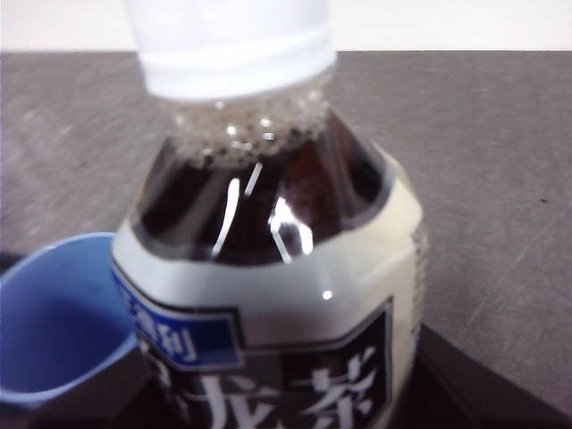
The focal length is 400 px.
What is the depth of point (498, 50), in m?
0.52
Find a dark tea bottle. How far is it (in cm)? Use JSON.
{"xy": [269, 267], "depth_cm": 5.5}
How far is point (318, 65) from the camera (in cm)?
7.0
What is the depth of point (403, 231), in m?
0.07
